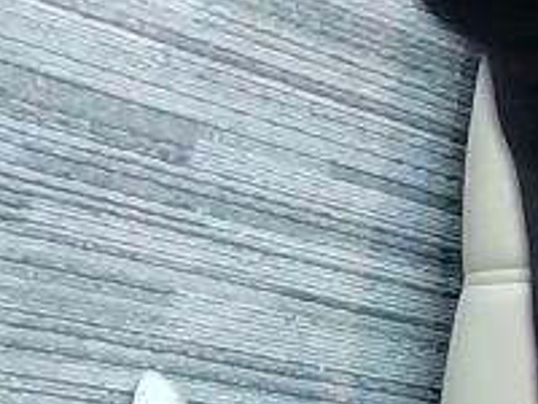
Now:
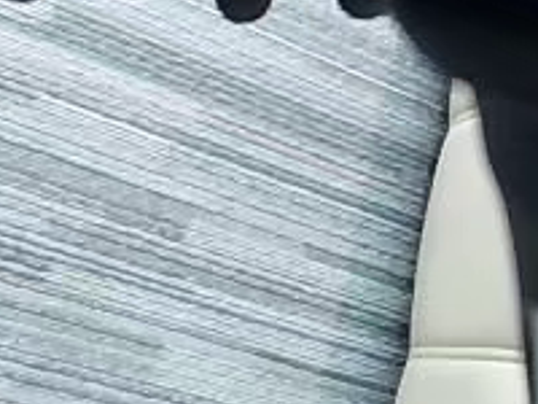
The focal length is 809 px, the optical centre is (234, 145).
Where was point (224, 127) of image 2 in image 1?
[227, 27]
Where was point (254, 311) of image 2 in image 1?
[277, 243]
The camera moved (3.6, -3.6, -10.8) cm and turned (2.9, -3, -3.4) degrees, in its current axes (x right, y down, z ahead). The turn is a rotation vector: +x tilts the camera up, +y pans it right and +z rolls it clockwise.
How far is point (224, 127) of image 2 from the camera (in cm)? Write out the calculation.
Same point in image 1: (227, 27)
Lens distortion: small
With the camera's turn undone = (227, 27) rotated by (-2.9, 3, 3.4) degrees = (275, 69)
Shift in y = 69 - 127 = -58 px
Pixels from centre = 69 - 145 = -76 px
Depth = (focal length * move down - pixels from centre * move ahead) / shift = (809 * (-3.6) - (-76) * (-10.8)) / (-58) = (-2912.4 - 820.8) / (-58) = -3733.2 / (-58) = 64.4 cm
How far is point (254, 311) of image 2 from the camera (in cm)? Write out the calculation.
Same point in image 1: (277, 243)
Lens distortion: small
With the camera's turn undone = (277, 243) rotated by (-2.9, 3, 3.4) degrees = (313, 289)
Shift in x = 313 - 254 = 59 px
Pixels from centre = 313 - 234 = 79 px
Depth = (focal length * move right - pixels from centre * move ahead) / shift = (809 * 3.6 - 79 * (-10.8)) / 59 = (2912.4 - (-853.2)) / 59 = 3765.6 / 59 = 63.8 cm
